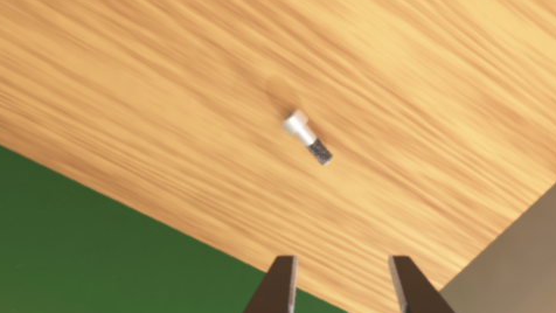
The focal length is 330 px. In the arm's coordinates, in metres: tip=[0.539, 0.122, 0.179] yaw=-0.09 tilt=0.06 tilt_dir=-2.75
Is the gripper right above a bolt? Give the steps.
Bolt: at (305, 136)
Where the gripper would land: (341, 113)
Error right in the picture ≈ -0.034 m
Error up in the picture ≈ -0.017 m
Picture right, in the arm's axes = (cos(yaw), sin(yaw)) = (cos(-0.09), sin(-0.09)) = (0.996, -0.090)
Picture up, in the arm's axes = (-sin(yaw), cos(yaw)) = (0.090, 0.996)
Move = error right * picture right + error up * picture up = -0.034 * (0.996, -0.090) + (-0.017) * (0.090, 0.996) = (-0.035, -0.014) m
Target = tip + move = (0.539, 0.122) + (-0.035, -0.014) = (0.504, 0.108) m
Distance to move = sqrt((-0.035)^2 + (-0.014)^2) = 0.038 m
Lined up (within 0.02 m)? 0.038 >= 0.02, so no
